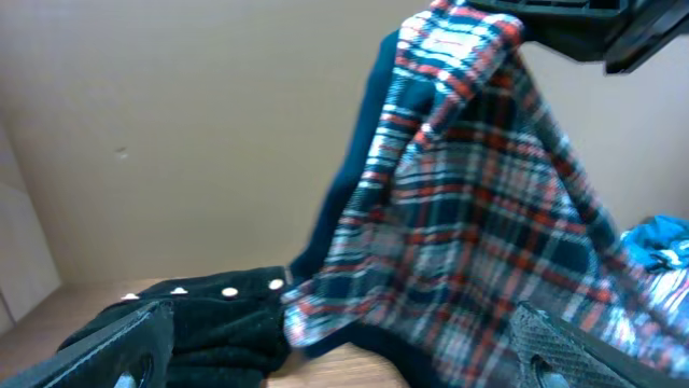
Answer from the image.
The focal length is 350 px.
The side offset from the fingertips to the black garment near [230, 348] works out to 14.8 cm to the left.
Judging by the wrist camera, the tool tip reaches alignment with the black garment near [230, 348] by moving down.
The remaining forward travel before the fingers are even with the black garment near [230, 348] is 24.6 cm.
